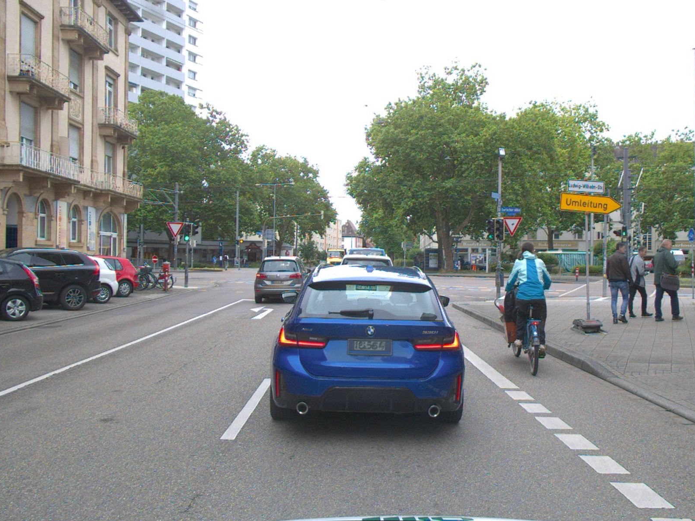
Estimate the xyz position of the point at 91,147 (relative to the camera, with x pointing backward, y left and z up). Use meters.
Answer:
(-38.23, 13.72, 5.76)

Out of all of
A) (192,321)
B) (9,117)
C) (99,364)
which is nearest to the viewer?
(99,364)

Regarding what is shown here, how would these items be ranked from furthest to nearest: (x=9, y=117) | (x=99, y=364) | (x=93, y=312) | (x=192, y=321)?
(x=9, y=117) → (x=93, y=312) → (x=192, y=321) → (x=99, y=364)

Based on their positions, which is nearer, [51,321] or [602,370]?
[602,370]

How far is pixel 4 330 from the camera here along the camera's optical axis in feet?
52.2

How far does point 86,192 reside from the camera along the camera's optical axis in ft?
122

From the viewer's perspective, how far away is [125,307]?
23123 mm

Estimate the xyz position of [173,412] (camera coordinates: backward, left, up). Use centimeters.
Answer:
(-710, 174, -145)

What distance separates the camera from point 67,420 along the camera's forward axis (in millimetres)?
6831

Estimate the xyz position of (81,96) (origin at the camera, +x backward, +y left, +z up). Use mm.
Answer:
(-36655, 13667, 8037)

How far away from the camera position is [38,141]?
3206 cm

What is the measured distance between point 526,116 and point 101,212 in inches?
1868

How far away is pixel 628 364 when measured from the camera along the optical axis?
9910 mm

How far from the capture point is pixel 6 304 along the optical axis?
17.2 m

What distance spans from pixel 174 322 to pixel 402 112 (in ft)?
184

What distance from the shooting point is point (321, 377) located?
577 cm

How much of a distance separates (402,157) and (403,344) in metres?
63.8

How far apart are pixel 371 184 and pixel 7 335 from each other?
58.2 m

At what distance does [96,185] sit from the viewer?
37.8 metres

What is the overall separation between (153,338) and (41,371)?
375 cm

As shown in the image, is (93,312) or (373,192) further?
(373,192)

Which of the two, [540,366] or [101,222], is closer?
[540,366]

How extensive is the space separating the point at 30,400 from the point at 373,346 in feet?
14.2
